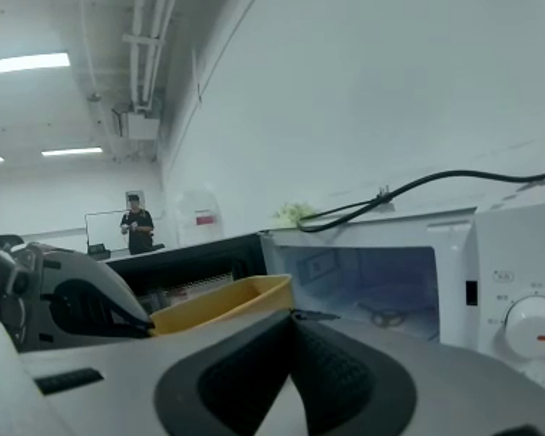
### In terms of distance to the camera, which is greater: the spot at (112, 78) or the spot at (375, 154)?
the spot at (112, 78)

### Give an estimate of the distance between the spot at (227, 191) and the spot at (465, 53).
4.6 ft

### closer one? the spot at (227, 191) / the spot at (155, 175)
the spot at (227, 191)

### Please determine whether the spot at (465, 53) is closer to the camera than the spot at (158, 48). Yes or no?
yes

